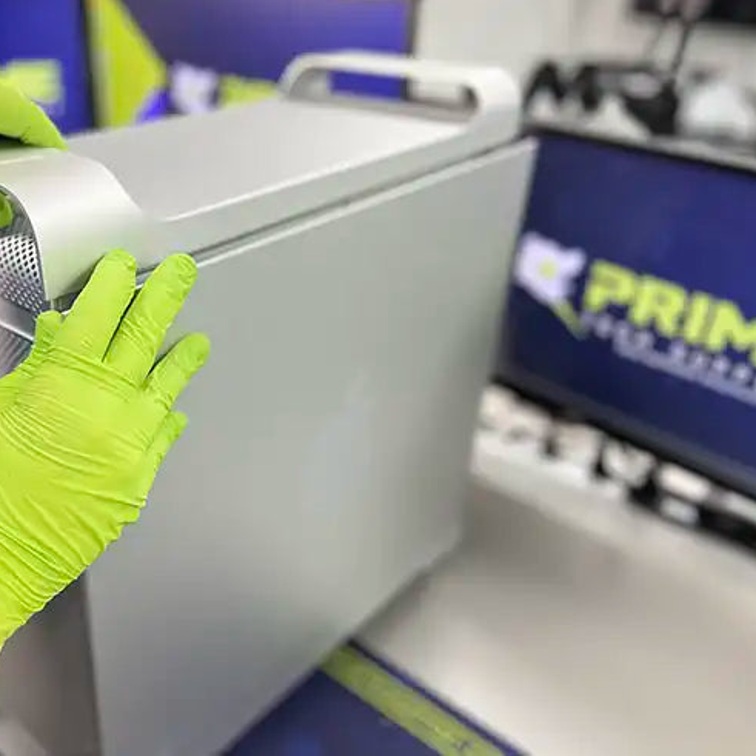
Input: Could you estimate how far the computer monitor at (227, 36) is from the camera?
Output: about 131.4 cm
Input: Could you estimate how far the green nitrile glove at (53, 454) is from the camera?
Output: about 62.5 cm
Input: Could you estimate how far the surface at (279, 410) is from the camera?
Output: about 74.1 cm
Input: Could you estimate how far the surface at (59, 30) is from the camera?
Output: about 142.1 cm
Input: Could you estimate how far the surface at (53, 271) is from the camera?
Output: about 60.4 cm
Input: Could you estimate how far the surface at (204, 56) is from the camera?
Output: about 135.3 cm
